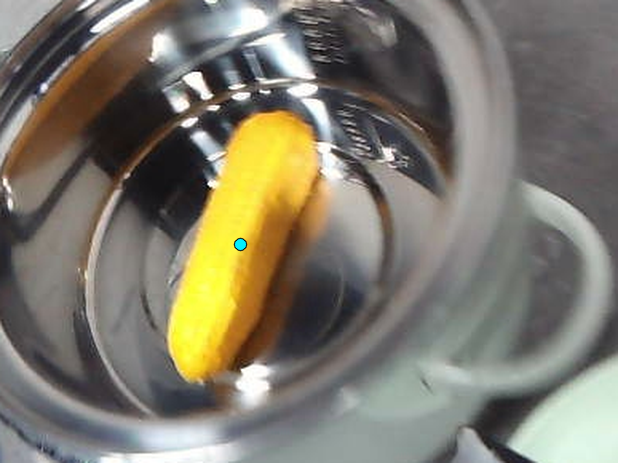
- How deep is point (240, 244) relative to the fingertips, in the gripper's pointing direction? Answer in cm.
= 18.4
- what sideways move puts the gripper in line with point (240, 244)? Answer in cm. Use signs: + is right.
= 0.6
